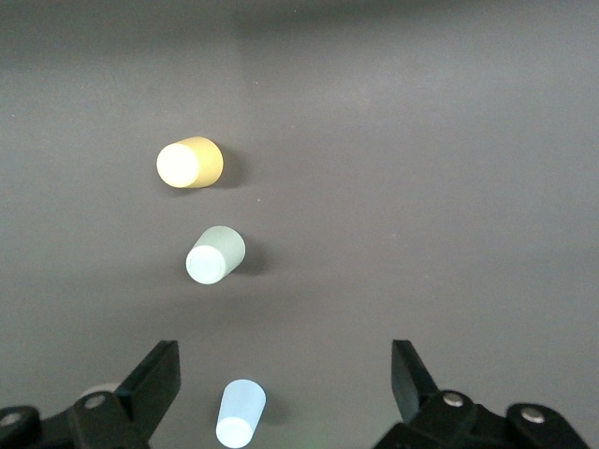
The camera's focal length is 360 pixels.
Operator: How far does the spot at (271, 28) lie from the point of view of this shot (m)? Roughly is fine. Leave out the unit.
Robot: 0.51
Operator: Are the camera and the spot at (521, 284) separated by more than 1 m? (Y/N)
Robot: N
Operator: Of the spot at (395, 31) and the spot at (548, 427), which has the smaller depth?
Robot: spot at (548, 427)
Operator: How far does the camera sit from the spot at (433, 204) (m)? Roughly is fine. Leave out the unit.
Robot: 0.55
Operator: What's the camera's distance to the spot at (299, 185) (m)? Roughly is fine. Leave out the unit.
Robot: 0.55
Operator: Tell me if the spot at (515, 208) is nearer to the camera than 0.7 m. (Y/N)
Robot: Y
